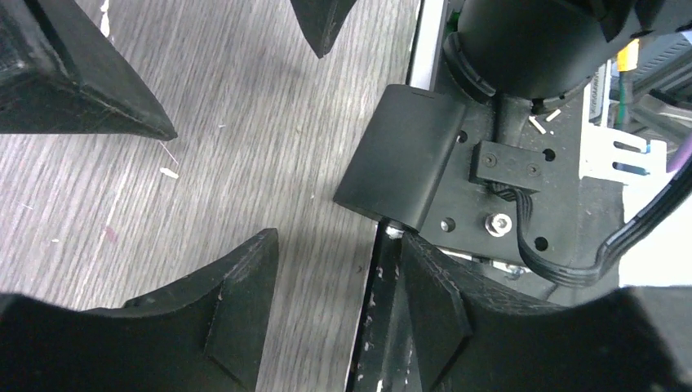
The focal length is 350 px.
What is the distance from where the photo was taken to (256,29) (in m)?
0.17

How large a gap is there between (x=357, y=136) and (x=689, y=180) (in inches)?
4.74

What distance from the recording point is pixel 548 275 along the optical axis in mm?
128

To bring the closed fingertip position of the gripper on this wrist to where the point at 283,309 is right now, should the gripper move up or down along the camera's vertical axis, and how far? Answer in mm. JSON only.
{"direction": "down", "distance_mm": 29}

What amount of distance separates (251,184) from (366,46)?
3.50 inches

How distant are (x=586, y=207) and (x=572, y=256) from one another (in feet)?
0.08

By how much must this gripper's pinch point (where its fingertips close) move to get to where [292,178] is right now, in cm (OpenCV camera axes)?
(-2.1, -2.7, 1.0)

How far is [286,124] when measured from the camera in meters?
0.17

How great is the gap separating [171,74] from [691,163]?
20.9cm

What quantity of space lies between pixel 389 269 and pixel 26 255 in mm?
154

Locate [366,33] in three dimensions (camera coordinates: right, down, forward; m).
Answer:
(0.011, -0.082, 0.177)

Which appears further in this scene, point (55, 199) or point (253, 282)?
point (55, 199)

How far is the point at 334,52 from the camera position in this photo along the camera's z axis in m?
0.17

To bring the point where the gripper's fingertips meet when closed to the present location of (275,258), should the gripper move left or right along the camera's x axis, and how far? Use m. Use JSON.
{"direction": "left", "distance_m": 0.025}

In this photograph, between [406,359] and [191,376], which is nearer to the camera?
[191,376]

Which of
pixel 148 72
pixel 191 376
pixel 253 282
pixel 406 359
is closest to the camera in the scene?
pixel 191 376

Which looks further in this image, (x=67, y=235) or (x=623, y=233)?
(x=67, y=235)

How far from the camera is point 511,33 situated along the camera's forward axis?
12.9cm

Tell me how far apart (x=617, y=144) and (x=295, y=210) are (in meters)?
0.16

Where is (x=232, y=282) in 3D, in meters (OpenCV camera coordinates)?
(-0.029, 0.022, 0.090)

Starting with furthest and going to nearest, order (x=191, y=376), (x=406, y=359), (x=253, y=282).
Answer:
1. (x=406, y=359)
2. (x=253, y=282)
3. (x=191, y=376)

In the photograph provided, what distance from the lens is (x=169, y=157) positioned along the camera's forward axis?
0.521ft

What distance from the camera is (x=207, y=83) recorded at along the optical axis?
16.7 cm

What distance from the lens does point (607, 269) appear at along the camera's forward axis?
11.8cm

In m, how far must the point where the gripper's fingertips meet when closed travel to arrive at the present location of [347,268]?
0.01

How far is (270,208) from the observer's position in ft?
0.51

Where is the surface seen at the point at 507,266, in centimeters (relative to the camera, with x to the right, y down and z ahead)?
(6.9, 3.0, 14.9)
